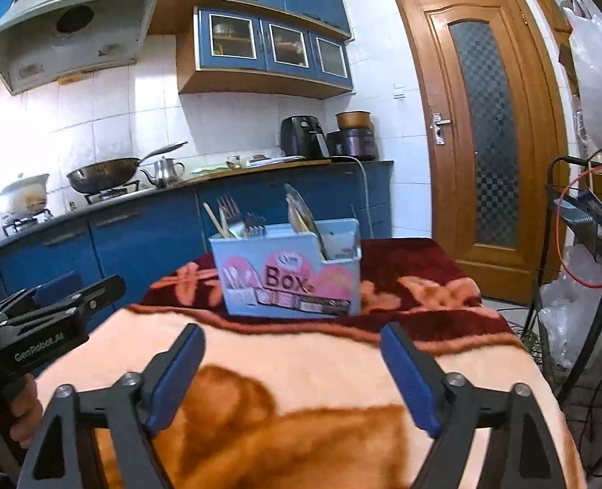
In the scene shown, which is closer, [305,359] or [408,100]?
[305,359]

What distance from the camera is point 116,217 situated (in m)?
0.656

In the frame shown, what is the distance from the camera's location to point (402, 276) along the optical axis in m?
0.401

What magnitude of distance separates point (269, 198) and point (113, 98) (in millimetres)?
988

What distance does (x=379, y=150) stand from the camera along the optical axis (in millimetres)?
1608

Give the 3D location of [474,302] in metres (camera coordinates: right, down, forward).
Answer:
(0.248, 0.079, 0.307)

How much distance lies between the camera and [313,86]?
4.711 ft

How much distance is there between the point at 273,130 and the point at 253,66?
0.517 metres

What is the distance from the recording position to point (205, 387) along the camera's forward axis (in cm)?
21.2

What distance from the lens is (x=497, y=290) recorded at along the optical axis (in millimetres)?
1161

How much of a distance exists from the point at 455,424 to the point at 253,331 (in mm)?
276

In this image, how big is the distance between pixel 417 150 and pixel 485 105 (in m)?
0.534

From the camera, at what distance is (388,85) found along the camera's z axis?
138.9cm

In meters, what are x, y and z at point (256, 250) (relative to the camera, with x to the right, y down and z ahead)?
(-0.054, 0.007, 0.315)

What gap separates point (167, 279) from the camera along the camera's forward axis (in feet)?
1.585

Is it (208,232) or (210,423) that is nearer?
(210,423)

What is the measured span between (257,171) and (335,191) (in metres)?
0.470

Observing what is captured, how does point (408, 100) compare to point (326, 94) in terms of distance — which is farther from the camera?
point (326, 94)

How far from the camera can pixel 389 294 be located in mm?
359

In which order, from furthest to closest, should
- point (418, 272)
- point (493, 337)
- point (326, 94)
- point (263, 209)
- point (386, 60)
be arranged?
point (326, 94)
point (386, 60)
point (263, 209)
point (418, 272)
point (493, 337)

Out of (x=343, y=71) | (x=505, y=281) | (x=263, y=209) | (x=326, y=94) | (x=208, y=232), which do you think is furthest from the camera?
(x=326, y=94)

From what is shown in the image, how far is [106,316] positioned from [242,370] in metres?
0.715

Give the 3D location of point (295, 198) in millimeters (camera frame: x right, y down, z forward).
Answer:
(-7, -61, 344)
